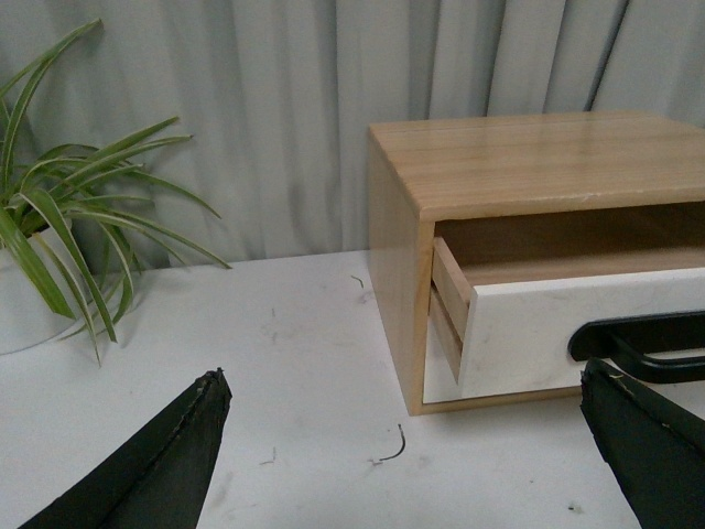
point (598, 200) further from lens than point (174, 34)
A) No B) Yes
A) No
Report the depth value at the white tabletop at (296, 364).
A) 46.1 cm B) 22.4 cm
A) 46.1 cm
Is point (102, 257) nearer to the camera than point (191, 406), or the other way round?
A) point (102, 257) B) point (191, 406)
B) point (191, 406)
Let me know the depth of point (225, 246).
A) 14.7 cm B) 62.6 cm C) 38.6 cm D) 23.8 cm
B) 62.6 cm
